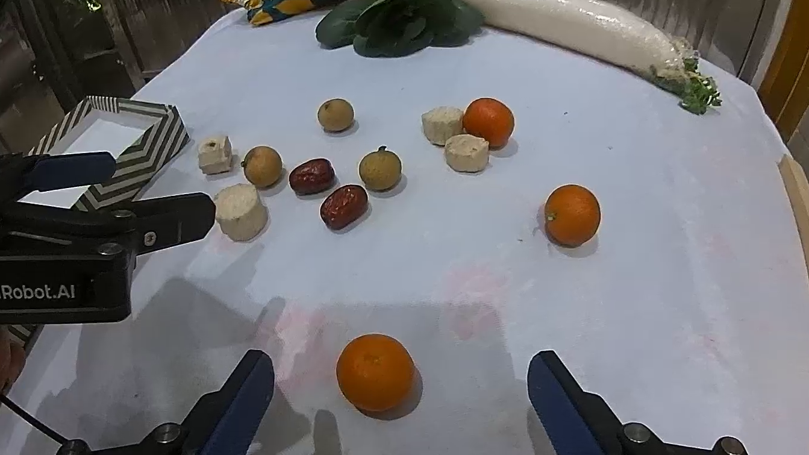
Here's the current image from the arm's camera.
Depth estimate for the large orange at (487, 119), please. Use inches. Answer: 8.6
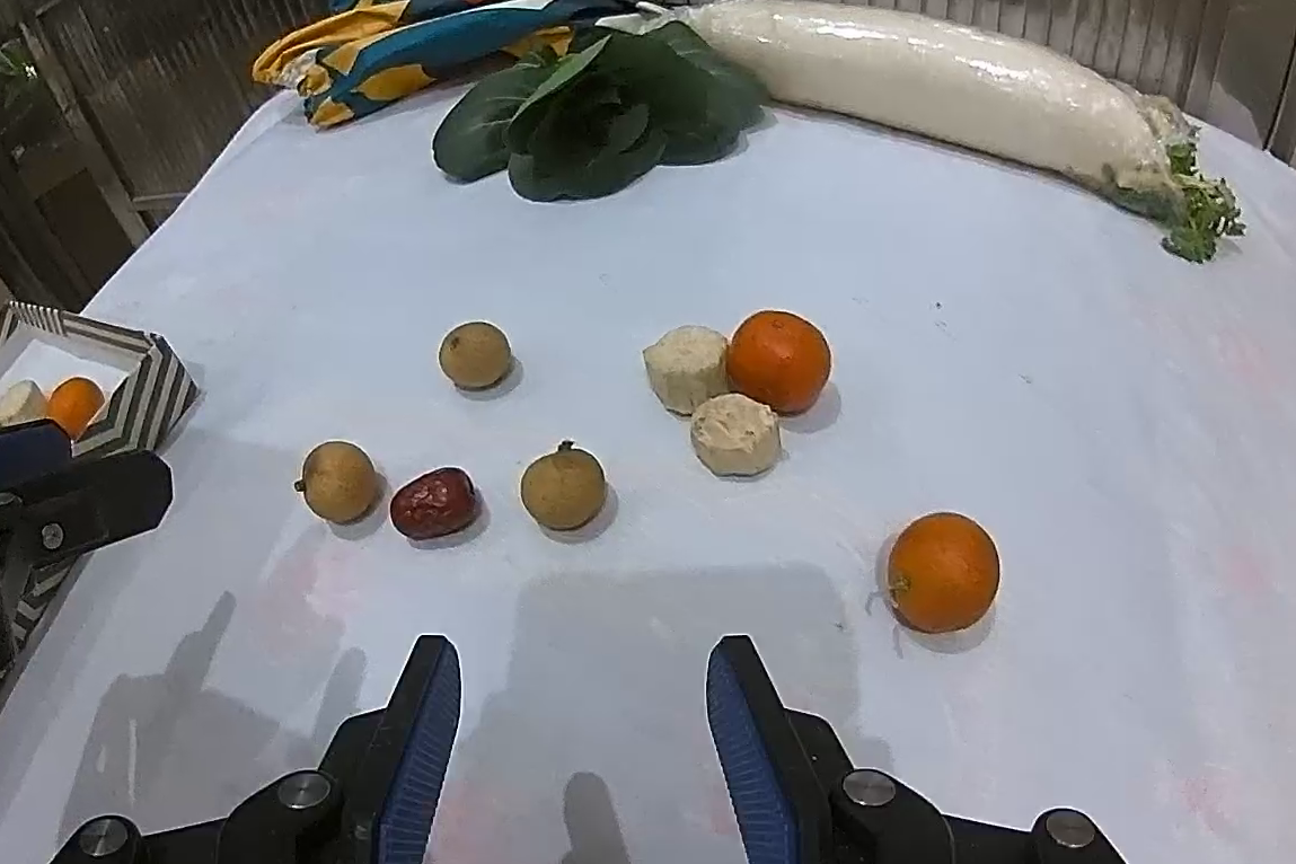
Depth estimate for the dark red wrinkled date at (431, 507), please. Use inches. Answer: 8.3
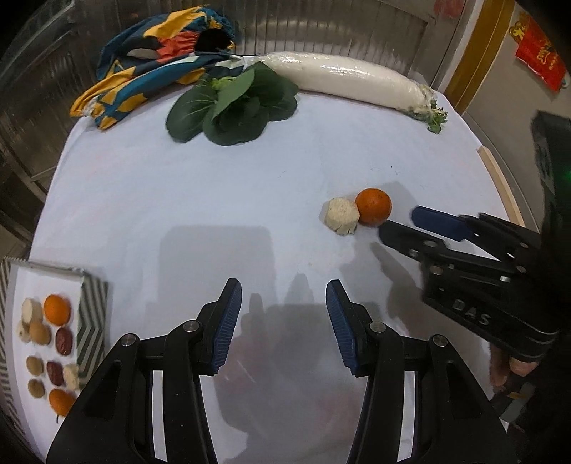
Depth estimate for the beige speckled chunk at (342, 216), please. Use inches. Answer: 6.9
